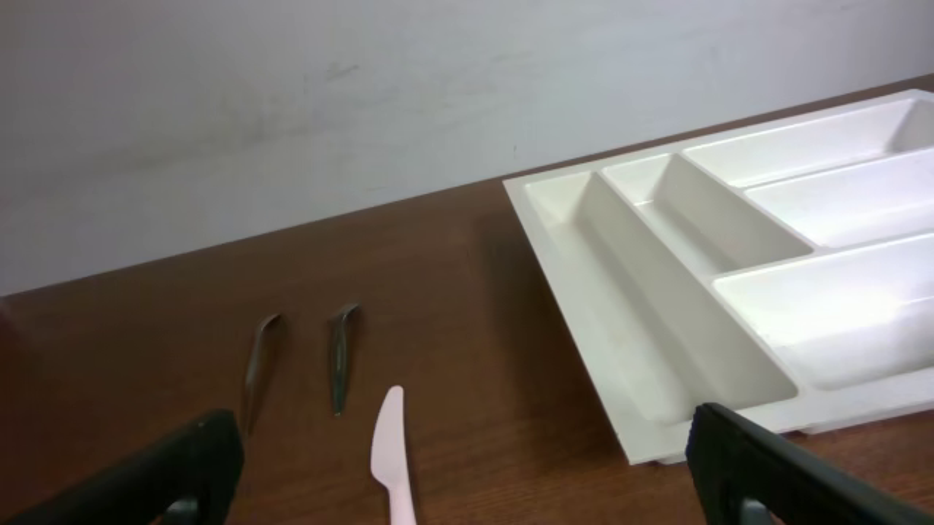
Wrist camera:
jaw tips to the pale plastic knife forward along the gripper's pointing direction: 0.139 m
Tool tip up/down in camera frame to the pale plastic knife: down
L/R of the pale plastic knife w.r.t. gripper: left
